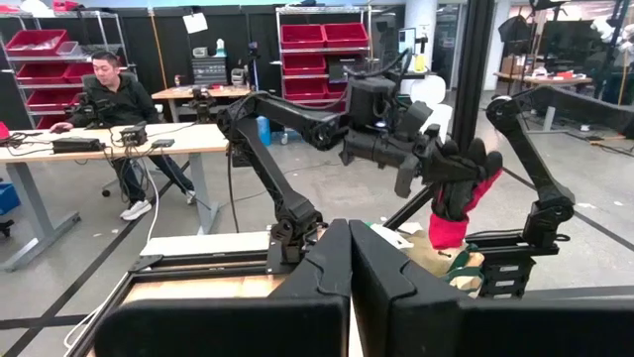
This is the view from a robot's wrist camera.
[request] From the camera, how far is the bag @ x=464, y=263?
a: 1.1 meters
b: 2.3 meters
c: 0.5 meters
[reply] c
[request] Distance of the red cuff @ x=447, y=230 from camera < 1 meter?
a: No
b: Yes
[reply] b
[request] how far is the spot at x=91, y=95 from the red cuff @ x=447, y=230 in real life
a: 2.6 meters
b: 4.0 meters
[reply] a
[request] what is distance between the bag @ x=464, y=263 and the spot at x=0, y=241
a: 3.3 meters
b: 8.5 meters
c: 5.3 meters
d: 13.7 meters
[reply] a
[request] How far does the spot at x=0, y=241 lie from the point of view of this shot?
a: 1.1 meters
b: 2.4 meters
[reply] b
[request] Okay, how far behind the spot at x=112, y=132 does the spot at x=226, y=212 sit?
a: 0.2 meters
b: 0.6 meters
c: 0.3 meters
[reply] b
